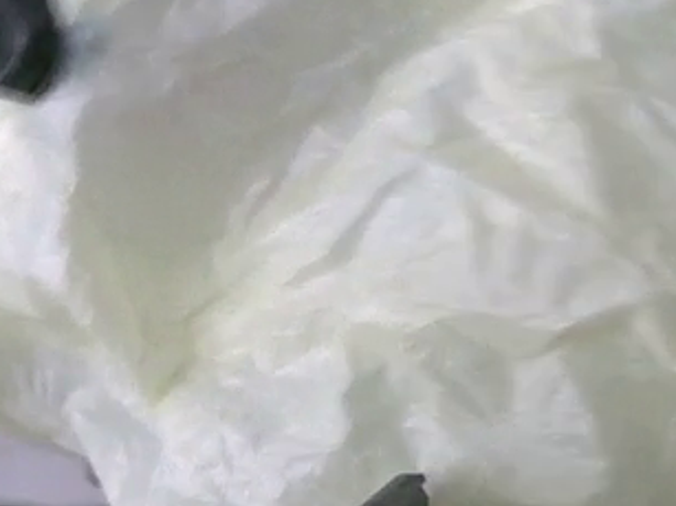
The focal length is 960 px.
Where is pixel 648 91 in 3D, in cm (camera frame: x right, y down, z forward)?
(4.7, -2.5, 14.4)

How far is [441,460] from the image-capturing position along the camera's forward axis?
0.14m

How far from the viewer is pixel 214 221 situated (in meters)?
0.16

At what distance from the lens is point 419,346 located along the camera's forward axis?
141mm

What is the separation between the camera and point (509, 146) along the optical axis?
0.14 meters

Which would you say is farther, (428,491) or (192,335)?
(192,335)

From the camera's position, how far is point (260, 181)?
0.16 meters

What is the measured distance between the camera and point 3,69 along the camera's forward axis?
154 millimetres

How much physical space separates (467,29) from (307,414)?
0.07 meters

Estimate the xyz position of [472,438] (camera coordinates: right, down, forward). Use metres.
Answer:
(0.019, 0.027, 0.138)

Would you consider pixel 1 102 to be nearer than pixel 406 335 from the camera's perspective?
No

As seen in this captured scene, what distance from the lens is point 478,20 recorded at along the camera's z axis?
15.6 cm

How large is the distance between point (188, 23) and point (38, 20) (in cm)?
2.0

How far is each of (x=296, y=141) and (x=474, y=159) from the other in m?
0.03

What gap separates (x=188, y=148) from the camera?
6.25 inches

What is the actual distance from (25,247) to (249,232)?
33mm

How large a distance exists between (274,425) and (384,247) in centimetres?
3.2

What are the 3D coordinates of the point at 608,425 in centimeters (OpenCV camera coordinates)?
(3.9, 2.5, 13.3)

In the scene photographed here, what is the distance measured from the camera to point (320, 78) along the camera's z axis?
158 millimetres

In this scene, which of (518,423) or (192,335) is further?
(192,335)
